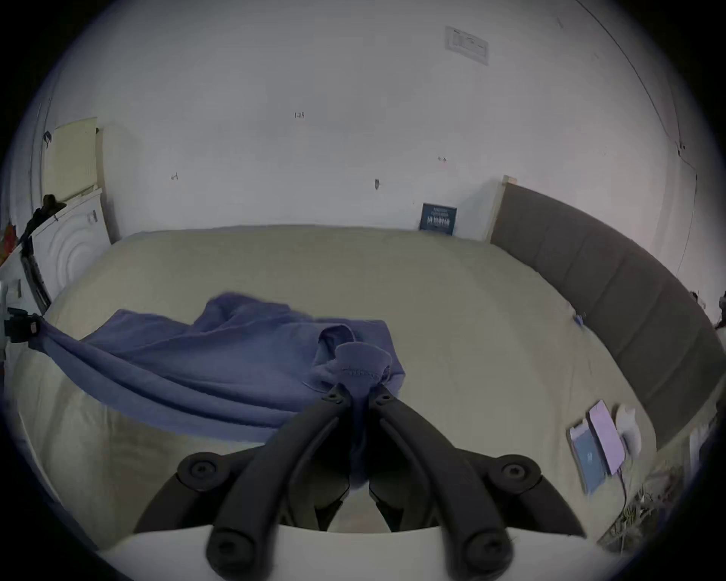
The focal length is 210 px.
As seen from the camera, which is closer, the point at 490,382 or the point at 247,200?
the point at 490,382

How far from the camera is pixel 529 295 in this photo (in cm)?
49.7

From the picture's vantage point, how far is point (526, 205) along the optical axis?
2.159ft

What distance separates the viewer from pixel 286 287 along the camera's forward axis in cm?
46.1

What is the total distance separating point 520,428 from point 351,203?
0.92 metres

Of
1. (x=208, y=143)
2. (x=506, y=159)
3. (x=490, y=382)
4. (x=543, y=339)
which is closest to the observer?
(x=490, y=382)

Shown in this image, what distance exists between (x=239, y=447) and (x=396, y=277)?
1.557ft

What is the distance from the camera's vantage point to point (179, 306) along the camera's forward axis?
361 mm

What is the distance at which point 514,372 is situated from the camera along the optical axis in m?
0.30

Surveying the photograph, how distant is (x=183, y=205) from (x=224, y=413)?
1099mm

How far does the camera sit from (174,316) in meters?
0.33

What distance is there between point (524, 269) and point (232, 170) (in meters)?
1.23

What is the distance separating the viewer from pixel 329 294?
1.489 feet

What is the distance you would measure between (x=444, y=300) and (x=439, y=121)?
0.78 metres

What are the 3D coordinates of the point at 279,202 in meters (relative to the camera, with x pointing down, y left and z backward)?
(-0.383, 0.363, -0.838)

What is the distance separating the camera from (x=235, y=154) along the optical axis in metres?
0.69

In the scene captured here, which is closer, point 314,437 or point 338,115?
point 314,437

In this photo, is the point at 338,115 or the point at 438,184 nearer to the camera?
the point at 338,115

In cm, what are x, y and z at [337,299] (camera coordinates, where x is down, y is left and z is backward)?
(1.7, 5.3, -44.3)

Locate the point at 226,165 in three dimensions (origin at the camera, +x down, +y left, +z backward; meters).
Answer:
(-0.542, 0.592, -0.706)

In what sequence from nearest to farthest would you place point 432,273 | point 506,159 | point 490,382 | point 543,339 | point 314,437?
point 314,437, point 490,382, point 543,339, point 432,273, point 506,159

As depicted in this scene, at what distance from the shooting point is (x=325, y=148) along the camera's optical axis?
73.2 centimetres

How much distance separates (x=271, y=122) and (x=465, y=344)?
3.252 feet
